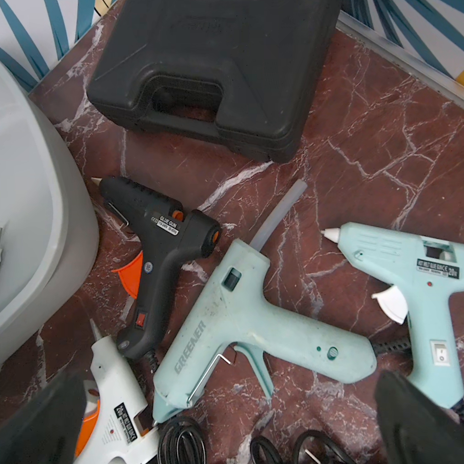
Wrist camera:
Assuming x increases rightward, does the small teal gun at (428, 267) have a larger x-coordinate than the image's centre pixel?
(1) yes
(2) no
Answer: 1
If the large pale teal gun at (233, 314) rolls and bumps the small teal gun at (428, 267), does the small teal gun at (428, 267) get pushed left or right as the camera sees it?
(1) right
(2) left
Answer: 1
